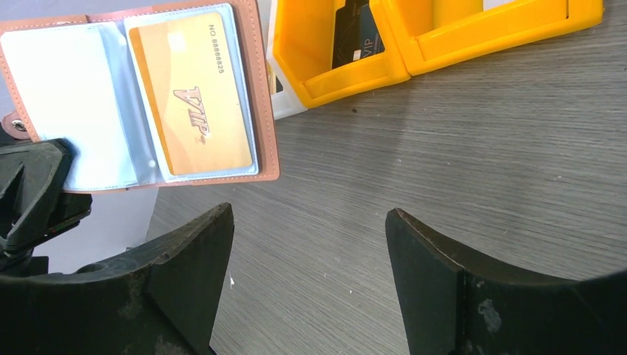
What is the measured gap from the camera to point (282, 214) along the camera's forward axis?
1.250 feet

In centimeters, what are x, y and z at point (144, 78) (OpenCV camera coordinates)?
(-9.6, -5.6, 17.8)

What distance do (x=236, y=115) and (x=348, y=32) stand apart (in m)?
0.217

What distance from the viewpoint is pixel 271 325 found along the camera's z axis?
362 mm

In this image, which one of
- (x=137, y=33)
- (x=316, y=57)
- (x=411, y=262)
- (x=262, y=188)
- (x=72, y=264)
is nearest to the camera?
(x=411, y=262)

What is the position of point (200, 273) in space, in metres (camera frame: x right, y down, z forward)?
(-0.039, 0.032, 0.108)

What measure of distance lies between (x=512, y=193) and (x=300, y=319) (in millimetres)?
235

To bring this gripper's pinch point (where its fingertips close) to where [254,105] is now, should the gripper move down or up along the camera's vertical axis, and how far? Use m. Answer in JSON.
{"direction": "up", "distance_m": 0.059}

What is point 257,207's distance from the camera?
41.6 cm

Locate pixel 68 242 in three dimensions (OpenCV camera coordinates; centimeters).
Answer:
(-48.8, 12.7, 62.5)

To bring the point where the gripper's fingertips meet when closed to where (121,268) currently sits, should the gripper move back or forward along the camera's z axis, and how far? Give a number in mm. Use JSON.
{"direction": "back", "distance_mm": 75}

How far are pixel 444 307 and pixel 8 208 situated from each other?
265 mm

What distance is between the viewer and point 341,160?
1.099 ft

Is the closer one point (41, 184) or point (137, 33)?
point (137, 33)

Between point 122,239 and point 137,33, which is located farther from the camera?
point 122,239

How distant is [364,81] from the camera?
0.943 ft

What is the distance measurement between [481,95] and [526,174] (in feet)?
0.234

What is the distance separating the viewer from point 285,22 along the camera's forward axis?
31.4cm

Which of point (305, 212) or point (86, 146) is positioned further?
point (305, 212)

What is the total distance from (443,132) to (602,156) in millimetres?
103

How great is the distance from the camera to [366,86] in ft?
0.952

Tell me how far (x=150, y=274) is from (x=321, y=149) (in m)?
0.290

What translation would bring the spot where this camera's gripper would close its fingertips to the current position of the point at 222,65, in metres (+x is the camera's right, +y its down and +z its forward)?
(-0.048, -0.078, 0.024)

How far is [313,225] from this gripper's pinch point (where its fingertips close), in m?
0.199

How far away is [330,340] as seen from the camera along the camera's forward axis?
305 millimetres

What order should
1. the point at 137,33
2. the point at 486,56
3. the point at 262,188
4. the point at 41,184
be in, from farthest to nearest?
the point at 262,188
the point at 486,56
the point at 41,184
the point at 137,33

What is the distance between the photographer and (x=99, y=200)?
644 millimetres
